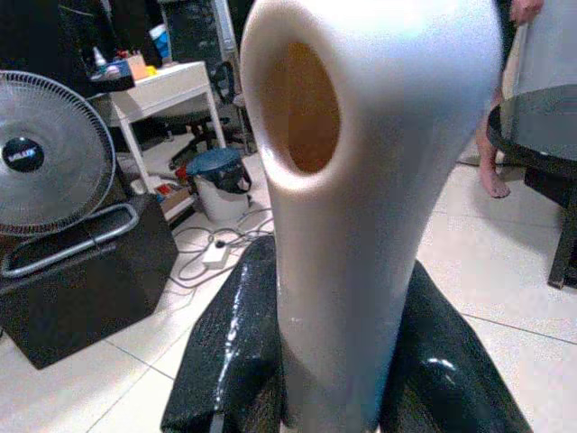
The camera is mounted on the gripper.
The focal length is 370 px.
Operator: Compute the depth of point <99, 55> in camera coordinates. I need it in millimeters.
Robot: 1240 millimeters.
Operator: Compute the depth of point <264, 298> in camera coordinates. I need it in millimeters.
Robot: 64 millimeters.
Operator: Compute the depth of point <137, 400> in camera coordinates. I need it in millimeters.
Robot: 905 millimeters.
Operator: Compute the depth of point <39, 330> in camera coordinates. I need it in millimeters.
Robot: 987 millimeters.
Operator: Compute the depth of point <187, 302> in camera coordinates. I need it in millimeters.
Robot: 1162 millimeters.
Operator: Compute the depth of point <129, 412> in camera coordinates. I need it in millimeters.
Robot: 883 millimeters.
